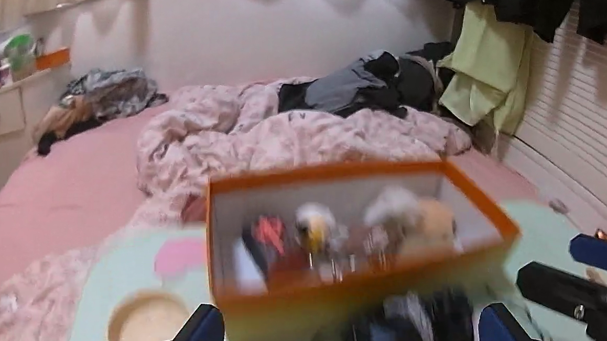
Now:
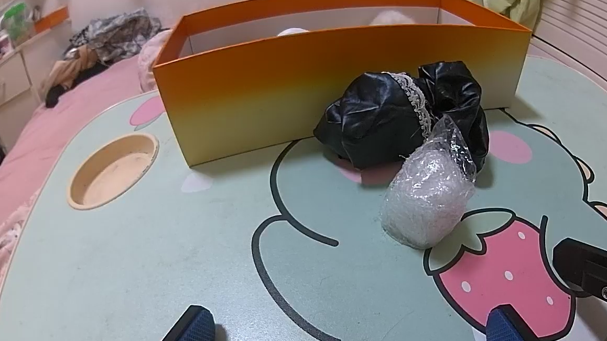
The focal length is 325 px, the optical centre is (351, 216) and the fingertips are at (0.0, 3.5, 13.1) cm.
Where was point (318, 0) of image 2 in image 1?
[334, 173]
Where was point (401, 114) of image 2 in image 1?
out of view
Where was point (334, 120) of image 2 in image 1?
out of view
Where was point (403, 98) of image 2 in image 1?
[416, 338]
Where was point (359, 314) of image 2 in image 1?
out of view
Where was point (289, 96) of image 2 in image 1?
[319, 308]
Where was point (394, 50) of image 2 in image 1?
[408, 276]
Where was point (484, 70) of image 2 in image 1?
[476, 270]
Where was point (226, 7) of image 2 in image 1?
[250, 177]
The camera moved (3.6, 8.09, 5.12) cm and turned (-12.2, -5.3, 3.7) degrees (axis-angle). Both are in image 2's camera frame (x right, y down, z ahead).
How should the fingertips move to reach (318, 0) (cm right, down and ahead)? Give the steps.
Same point in image 1: (334, 173)
Lens distortion: too large to triangulate
Estimated depth ≈ 22.9 cm
Right of the camera ≈ -2.8 cm
Down from the camera ≈ -18.2 cm
From the fingertips = (right, down, depth) - fingertips = (-2.8, -18.2, 22.9) - (0.0, 3.5, 13.1) = (-2.8, -21.7, 9.8) cm
Between the fingers? no
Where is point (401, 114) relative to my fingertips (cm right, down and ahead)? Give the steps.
Same point in image 1: out of view, so can't triangulate
Estimated depth ≈ 13.6 cm
Right of the camera ≈ 2.2 cm
Down from the camera ≈ -4.4 cm
From the fingertips = (right, down, depth) - fingertips = (2.2, -4.4, 13.6) - (0.0, 3.5, 13.1) = (2.2, -7.9, 0.5) cm
Between the fingers? no
